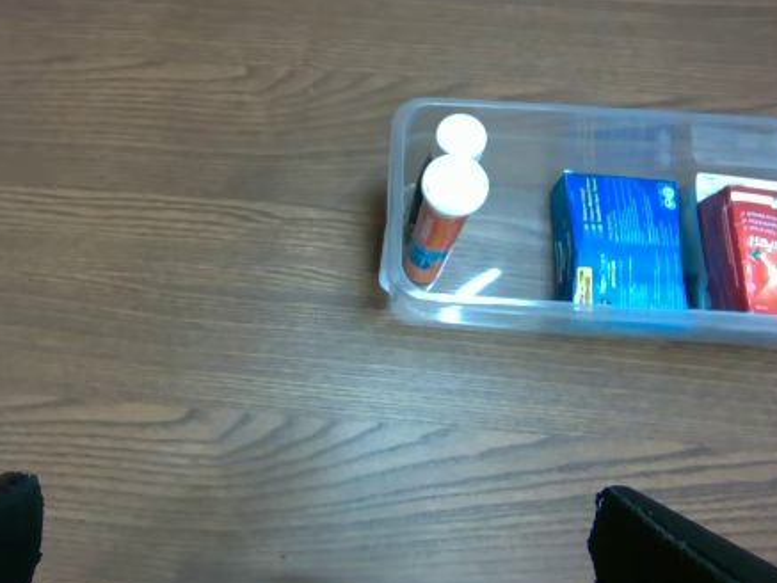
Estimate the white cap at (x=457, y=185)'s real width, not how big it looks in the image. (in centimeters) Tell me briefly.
I'd say 3.4 cm.
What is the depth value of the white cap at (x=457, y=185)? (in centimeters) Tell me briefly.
Roughly 29.8 cm from the viewpoint.
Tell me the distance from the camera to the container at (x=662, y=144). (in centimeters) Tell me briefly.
38.0 cm from the camera.
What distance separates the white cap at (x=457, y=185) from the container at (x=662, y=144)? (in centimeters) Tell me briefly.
Somewhere around 18.2 cm.
